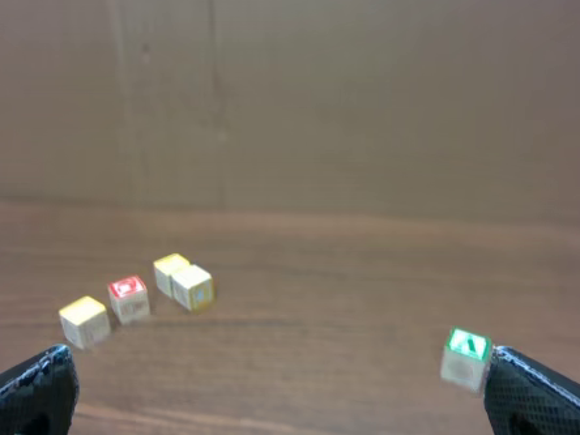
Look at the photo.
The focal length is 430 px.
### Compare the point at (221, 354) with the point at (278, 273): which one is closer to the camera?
The point at (221, 354)

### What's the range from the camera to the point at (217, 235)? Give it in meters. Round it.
Approx. 0.57 metres

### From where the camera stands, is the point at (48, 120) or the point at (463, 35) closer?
The point at (463, 35)

